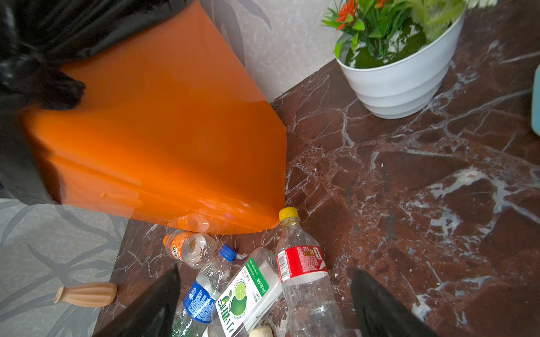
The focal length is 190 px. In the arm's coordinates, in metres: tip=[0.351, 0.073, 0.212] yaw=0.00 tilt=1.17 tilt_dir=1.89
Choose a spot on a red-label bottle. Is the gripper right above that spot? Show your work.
Red-label bottle: at (301, 263)
Where the gripper would land: (360, 294)
Offset right in the picture: about -0.047 m
Offset up in the picture: about 0.030 m
Picture right, in the arm's axes = (cos(yaw), sin(yaw)) = (cos(0.00), sin(0.00)) = (1.000, 0.000)
Picture up, in the arm's axes = (-sin(yaw), cos(yaw)) = (0.000, 1.000)
Move = offset right * picture right + offset up * picture up = -0.047 * (1.000, 0.000) + 0.030 * (0.000, 1.000) = (-0.047, 0.030) m
New position = tip + move = (0.351, 0.073) + (-0.047, 0.030) = (0.304, 0.103) m
Length of the move = sqrt((-0.047)^2 + 0.030^2) = 0.056 m
Lined up (within 0.02 m)? 0.056 >= 0.02, so no
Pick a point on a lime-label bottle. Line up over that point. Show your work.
Lime-label bottle: at (244, 294)
Where the gripper would land: (360, 294)
Offset right in the picture: about -0.152 m
Offset up in the picture: about 0.004 m
Picture right, in the arm's axes = (cos(yaw), sin(yaw)) = (cos(0.00), sin(0.00)) = (1.000, 0.000)
Picture up, in the arm's axes = (-sin(yaw), cos(yaw)) = (0.000, 1.000)
Move = offset right * picture right + offset up * picture up = -0.152 * (1.000, 0.000) + 0.004 * (0.000, 1.000) = (-0.152, 0.004) m
New position = tip + move = (0.351, 0.073) + (-0.152, 0.004) = (0.199, 0.077) m
Length of the move = sqrt((-0.152)^2 + 0.004^2) = 0.152 m
Lined up before the move (within 0.02 m)? 0.152 >= 0.02, so no
